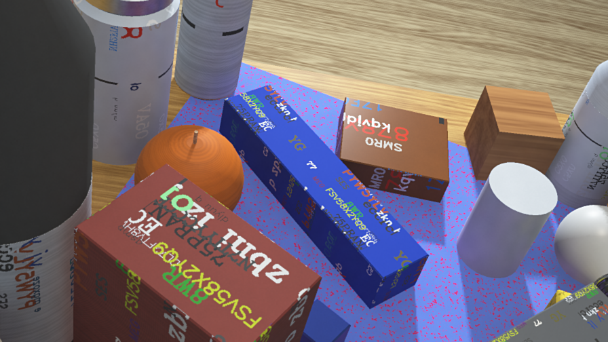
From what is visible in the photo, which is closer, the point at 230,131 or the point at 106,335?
the point at 106,335

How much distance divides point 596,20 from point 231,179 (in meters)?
2.369

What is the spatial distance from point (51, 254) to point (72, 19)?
118 mm

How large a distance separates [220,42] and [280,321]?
330mm

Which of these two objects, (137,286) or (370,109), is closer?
(137,286)

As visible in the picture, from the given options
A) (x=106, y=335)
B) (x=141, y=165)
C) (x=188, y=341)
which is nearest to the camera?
(x=188, y=341)

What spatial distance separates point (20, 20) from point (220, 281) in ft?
0.456

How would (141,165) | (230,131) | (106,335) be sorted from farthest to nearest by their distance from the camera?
(230,131), (141,165), (106,335)

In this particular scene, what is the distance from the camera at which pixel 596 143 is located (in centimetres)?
65.3

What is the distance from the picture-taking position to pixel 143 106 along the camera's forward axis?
59.2cm

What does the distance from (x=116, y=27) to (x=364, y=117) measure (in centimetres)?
22.9

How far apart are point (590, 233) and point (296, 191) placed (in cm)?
21.1

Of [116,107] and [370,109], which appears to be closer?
[116,107]

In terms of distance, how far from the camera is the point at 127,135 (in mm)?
606

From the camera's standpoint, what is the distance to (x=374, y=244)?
0.581 meters

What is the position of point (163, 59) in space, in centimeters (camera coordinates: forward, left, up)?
(57.5, 9.5, 7.5)

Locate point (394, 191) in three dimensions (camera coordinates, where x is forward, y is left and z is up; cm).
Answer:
(66.8, -7.1, -1.6)

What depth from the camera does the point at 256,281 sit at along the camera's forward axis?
15.06 inches

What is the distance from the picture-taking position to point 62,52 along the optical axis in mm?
337

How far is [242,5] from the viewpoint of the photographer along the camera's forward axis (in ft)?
2.101

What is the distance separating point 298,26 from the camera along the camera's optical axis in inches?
92.44

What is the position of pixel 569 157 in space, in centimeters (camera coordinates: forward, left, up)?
(67.7, -21.1, 1.0)

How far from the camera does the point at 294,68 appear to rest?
2.216 m
